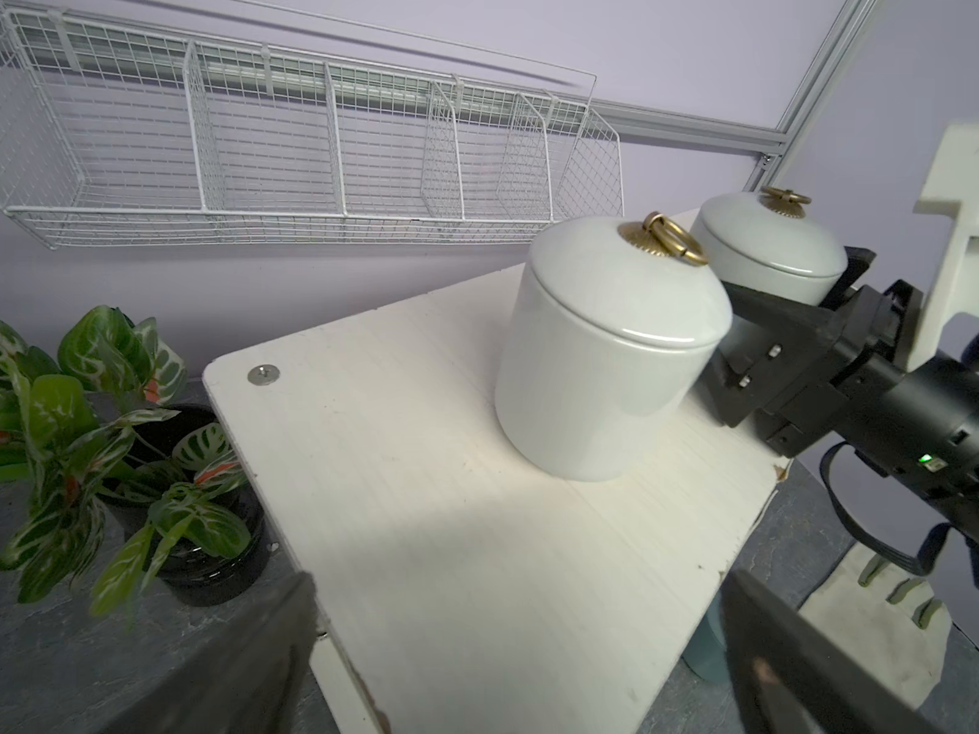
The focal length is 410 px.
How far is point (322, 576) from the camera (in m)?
0.130
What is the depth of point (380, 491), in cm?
15.3
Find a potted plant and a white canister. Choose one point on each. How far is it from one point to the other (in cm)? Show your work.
Potted plant: pixel (150, 462), depth ≈ 34.1 cm
White canister: pixel (623, 312), depth ≈ 12.5 cm
Difference across the image ≈ 34.4 cm
Depth difference = 34.1 - 12.5 = 21.6 cm
Distance = √(difference across the image² + depth difference²) = √(34.4² + 21.6²) = 40.6 cm
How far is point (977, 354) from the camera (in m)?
0.181
